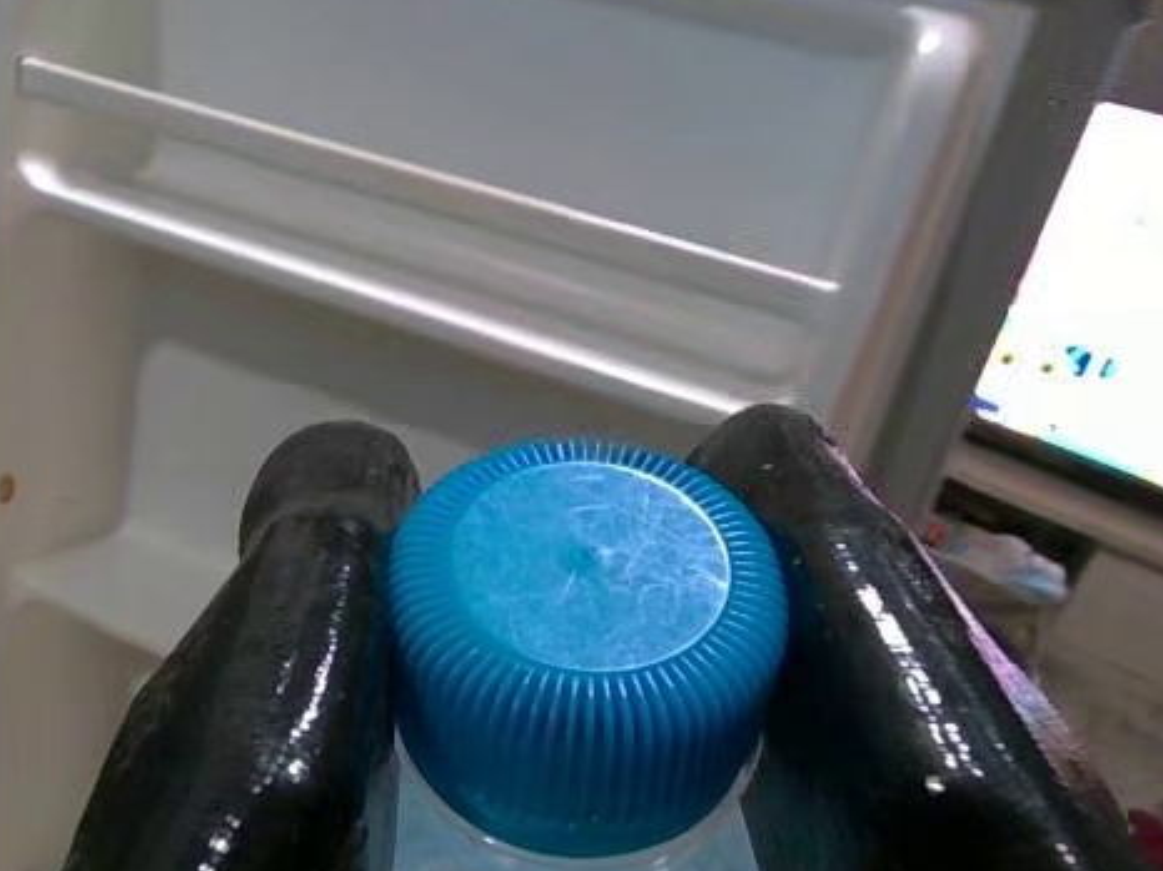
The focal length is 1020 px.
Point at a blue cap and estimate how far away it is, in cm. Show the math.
Position in the image: (592, 605)
Opposite edges: (587, 442), (587, 854)
Size in pixels = 854 - 442 = 412 px
Physical size ≈ 3.0 cm
Distance from the camera = focal length * physical size / size in pixels = 1020 * 3.0 / 412 = 7.4 cm
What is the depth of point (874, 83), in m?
0.325
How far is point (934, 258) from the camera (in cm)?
32.3
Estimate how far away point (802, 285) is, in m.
0.307
